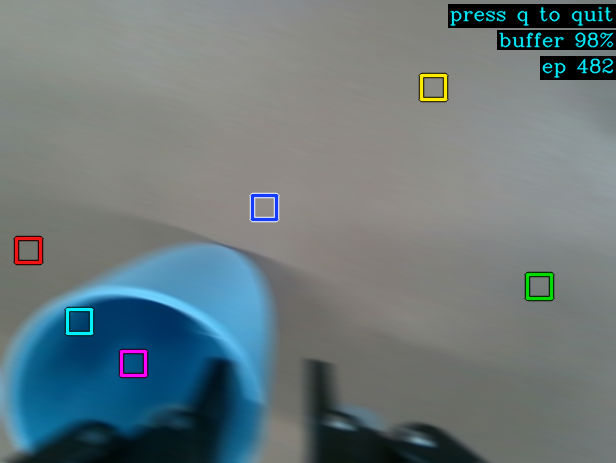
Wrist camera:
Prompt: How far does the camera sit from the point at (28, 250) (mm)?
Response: about 235 mm

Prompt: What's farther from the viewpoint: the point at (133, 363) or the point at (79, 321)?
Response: the point at (133, 363)

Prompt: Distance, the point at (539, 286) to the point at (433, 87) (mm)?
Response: about 113 mm

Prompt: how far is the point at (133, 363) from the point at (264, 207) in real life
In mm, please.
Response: about 93 mm

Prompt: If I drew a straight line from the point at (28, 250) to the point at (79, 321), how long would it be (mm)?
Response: about 97 mm

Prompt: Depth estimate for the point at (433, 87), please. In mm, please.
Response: about 213 mm

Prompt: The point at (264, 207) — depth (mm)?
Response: about 227 mm

